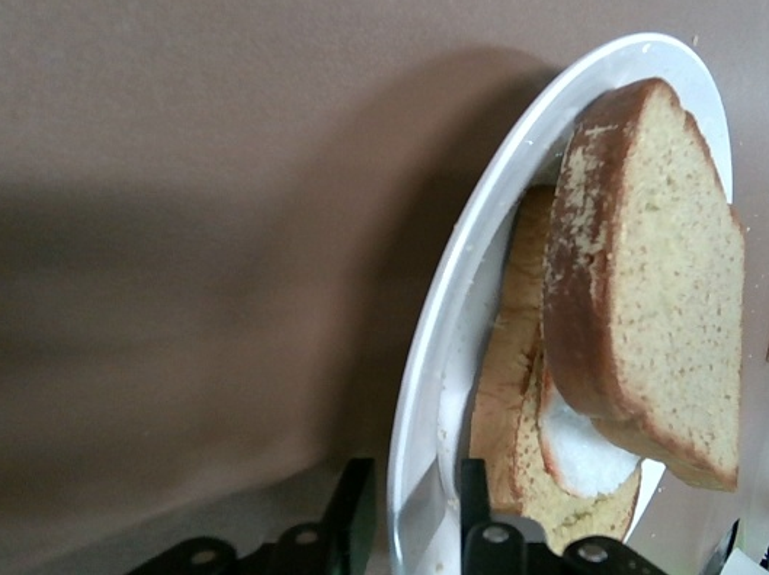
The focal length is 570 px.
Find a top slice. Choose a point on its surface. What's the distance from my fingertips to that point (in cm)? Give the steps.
Where the fingertips would meet: at (416, 492), depth ≈ 16.4 cm
Top slice: at (646, 243), depth ≈ 14.8 cm
Ahead = object depth - fingertip depth = 14.8 - 16.4 = -1.6 cm
Right of the fingertips ≈ 6.1 cm
Down from the fingertips ≈ -7.2 cm
Distance = √(ahead² + right² + down²) = √((-1.6)² + 6.1² + (-7.2)²) = 9.6 cm
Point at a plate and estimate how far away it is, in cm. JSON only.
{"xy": [529, 167], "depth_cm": 15.0}
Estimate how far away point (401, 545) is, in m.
0.138
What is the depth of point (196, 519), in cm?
12.6
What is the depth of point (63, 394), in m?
0.100
